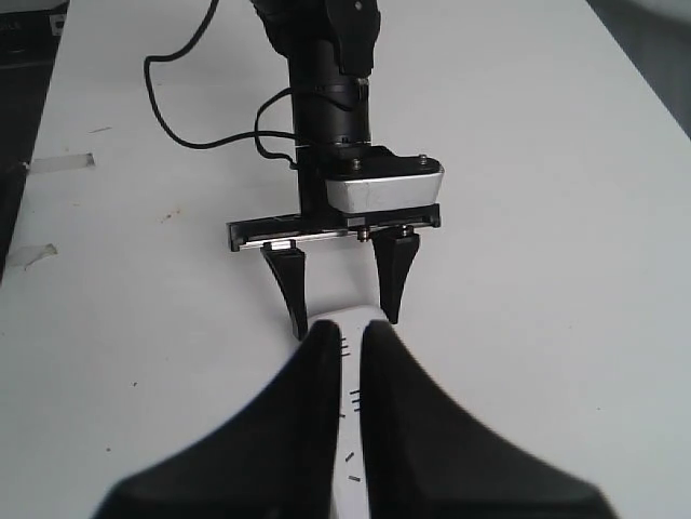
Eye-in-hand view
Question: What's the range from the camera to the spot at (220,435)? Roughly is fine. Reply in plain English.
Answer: Roughly 7 cm.

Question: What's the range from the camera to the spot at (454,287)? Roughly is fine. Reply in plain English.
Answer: Roughly 47 cm.

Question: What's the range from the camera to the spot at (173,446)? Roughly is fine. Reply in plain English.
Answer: Roughly 39 cm.

